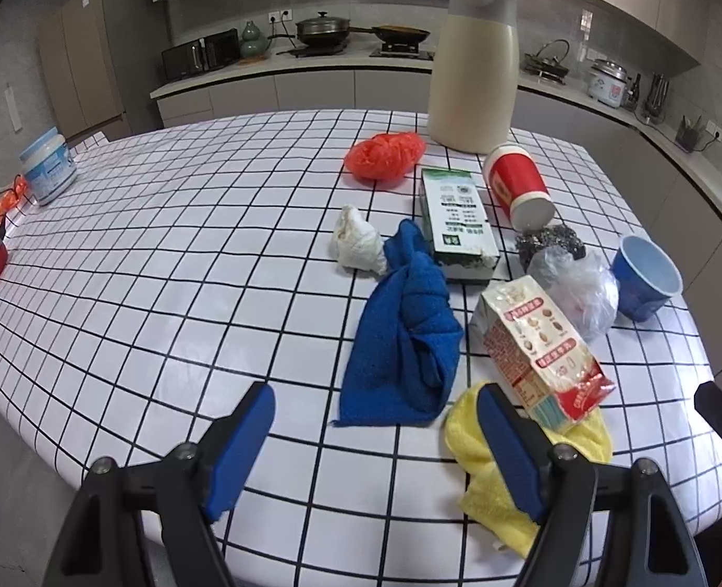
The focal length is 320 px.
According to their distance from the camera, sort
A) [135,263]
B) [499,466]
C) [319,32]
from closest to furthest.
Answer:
[499,466] < [135,263] < [319,32]

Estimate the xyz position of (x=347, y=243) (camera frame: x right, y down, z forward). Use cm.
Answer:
(-1.1, -4.0, 25.5)

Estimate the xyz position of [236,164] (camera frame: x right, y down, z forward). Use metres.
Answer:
(-0.180, -0.187, 0.409)

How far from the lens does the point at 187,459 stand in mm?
68

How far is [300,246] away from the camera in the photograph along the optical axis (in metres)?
0.292

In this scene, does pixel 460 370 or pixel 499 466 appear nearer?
pixel 499 466

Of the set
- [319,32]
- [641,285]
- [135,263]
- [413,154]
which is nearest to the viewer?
[641,285]

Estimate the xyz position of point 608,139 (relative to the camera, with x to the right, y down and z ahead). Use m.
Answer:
(1.432, -0.918, 1.278)

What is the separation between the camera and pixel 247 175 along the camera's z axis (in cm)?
38.4

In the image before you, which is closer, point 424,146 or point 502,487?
point 502,487

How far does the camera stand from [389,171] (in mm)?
333

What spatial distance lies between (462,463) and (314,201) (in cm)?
29.0

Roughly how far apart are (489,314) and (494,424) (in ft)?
0.398

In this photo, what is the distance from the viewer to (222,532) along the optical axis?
13.8 centimetres

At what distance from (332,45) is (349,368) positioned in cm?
193.6

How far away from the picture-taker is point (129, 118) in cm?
141.2

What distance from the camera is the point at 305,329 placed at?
23.3 cm

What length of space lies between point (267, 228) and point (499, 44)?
1.242 feet

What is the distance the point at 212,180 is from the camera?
1.265ft

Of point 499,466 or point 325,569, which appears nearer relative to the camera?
point 499,466

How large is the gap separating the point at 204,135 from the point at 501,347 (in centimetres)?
61.4

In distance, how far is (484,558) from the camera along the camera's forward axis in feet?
0.411

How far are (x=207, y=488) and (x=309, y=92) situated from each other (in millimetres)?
1810
